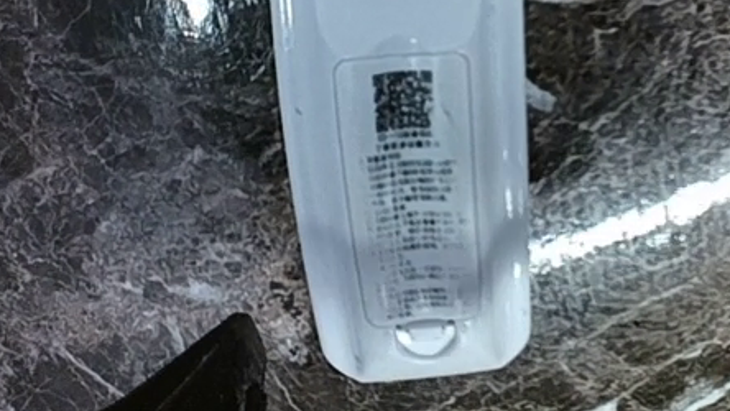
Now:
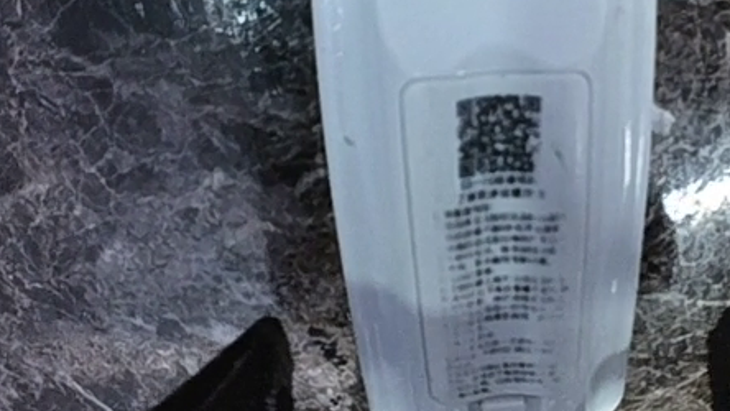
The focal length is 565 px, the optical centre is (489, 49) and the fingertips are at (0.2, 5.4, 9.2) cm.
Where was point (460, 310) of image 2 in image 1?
[383, 239]
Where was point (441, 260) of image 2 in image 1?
[366, 198]
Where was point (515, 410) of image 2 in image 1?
[435, 334]
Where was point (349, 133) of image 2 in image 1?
[298, 105]
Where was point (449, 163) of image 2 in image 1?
[369, 121]
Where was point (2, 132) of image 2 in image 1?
[16, 124]
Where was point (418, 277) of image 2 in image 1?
[350, 213]
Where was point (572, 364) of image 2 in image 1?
[476, 289]
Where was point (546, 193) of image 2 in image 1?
[440, 143]
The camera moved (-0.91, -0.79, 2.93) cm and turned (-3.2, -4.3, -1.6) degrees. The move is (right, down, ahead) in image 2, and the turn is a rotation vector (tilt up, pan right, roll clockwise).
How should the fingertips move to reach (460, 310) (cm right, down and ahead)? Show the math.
In image 1: (383, 239)
Lens distortion: large, but it mostly cancels out here
Without the rotation = (383, 239) rotated by (3.2, 4.3, 1.6) degrees = (423, 200)
Disparity in y = 200 - 310 = -110 px
Pixels from centre = 200 - 49 = 151 px
Depth = (focal length * move down - pixels from centre * move ahead) / disparity = (565 * (-0.79) - 151 * 2.93) / (-110) = (-446.35 - 442.43) / (-110) = -888.78 / (-110) = 8.1 cm
Right of the camera ~ -0.4 cm
Down from the camera ~ 4.0 cm
From the fingertips = (right, down, depth) - fingertips = (-0.4, 4.0, 8.1) - (0.2, 5.4, 9.2) = (-0.6, -1.4, -1.1) cm
Between the fingers? maybe
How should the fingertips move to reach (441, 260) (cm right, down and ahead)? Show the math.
In image 1: (366, 198)
Lens distortion: small
Without the rotation = (366, 198) rotated by (3.2, 4.3, 1.6) degrees = (408, 160)
Disparity in y = 160 - 260 = -100 px
Pixels from centre = 160 - 49 = 111 px
Depth = (focal length * move down - pixels from centre * move ahead) / disparity = (565 * (-0.79) - 111 * 2.93) / (-100) = (-446.35 - 325.23) / (-100) = -771.58 / (-100) = 7.7 cm
Right of the camera = (x - centre x) * depth / focal length = (441 - 489) * 7.7 / 565 = -0.7 cm
Down from the camera = (y - centre y) * depth / focal length = (260 - 49) * 7.7 / 565 = 2.9 cm
From the fingertips = (right, down, depth) - fingertips = (-0.7, 2.9, 7.7) - (0.2, 5.4, 9.2) = (-0.9, -2.5, -1.5) cm
Between the fingers? no
